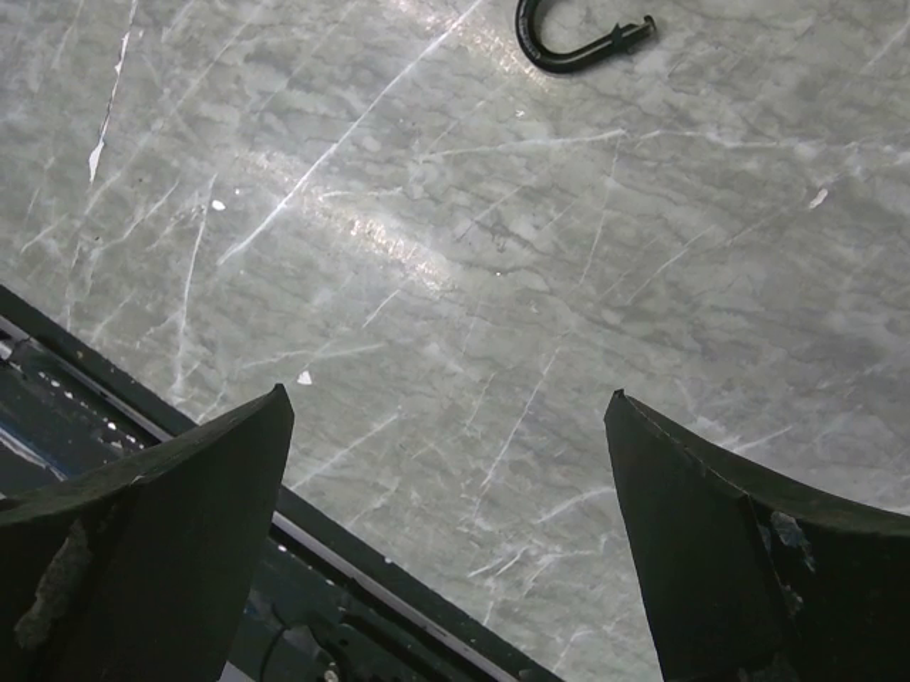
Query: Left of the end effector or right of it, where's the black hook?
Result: right
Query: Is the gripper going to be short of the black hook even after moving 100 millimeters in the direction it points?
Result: yes
